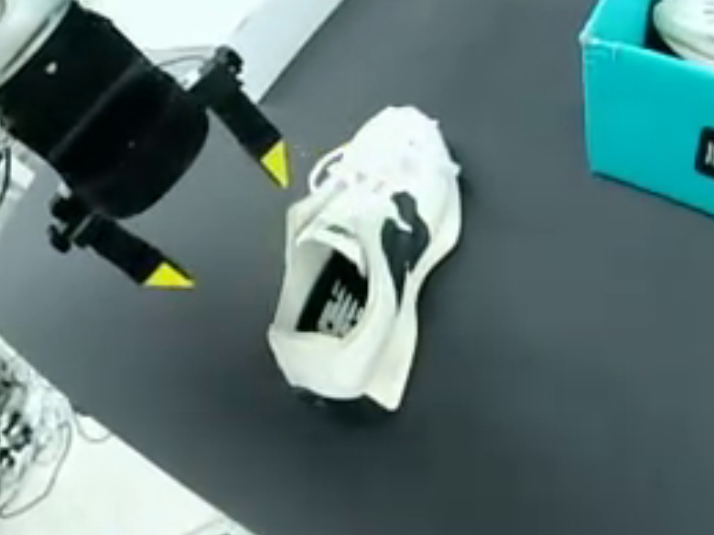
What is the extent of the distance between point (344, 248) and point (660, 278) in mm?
254

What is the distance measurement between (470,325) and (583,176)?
0.18m

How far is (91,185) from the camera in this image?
9.47 inches

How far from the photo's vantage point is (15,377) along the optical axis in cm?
177.9

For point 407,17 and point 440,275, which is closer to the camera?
point 440,275

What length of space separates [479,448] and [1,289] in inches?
28.10

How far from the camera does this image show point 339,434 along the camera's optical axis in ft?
1.50

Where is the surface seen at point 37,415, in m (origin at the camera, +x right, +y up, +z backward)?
(-1.058, -0.428, -1.658)

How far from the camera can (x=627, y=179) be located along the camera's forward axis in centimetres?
47.2

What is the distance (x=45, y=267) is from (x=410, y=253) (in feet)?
1.76

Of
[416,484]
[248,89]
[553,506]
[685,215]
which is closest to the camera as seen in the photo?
[553,506]

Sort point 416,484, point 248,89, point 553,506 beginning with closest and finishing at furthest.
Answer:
1. point 553,506
2. point 416,484
3. point 248,89

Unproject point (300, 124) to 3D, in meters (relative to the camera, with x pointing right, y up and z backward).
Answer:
(-0.065, 0.166, -0.655)

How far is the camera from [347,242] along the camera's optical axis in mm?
423

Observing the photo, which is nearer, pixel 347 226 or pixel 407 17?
pixel 347 226

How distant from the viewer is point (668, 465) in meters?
0.36

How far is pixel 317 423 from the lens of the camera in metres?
0.47

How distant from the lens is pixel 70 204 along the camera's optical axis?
29.4 centimetres

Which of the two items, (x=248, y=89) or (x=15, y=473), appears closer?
(x=248, y=89)

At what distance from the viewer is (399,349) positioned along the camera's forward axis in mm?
450

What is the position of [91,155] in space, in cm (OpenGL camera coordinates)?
(-12.1, 5.7, -24.7)

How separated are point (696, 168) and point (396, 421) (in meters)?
0.32

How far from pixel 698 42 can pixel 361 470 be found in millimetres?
515
